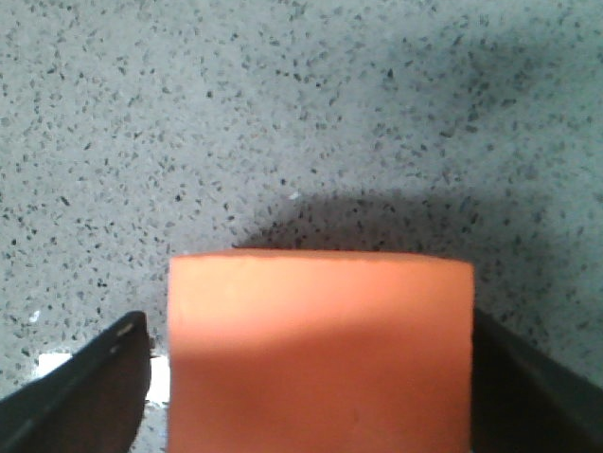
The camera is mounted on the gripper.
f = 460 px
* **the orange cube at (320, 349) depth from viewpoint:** 4 inches
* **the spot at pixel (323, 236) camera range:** 6 inches
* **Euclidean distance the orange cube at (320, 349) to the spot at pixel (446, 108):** 4 inches
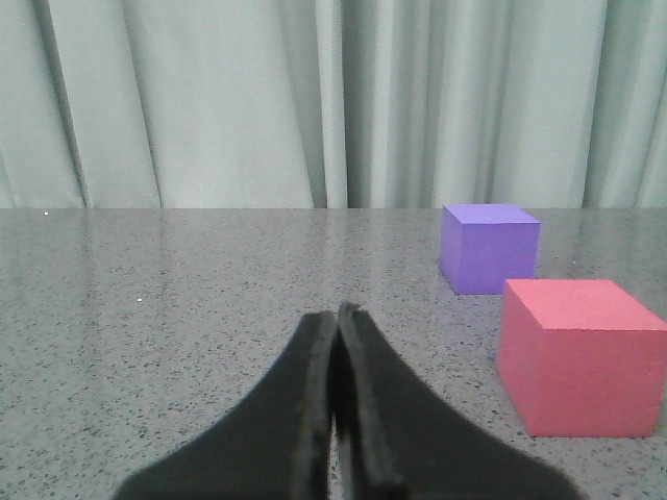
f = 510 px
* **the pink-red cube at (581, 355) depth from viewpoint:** 9 inches
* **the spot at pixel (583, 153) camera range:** 26 inches
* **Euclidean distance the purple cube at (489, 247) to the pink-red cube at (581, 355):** 7 inches
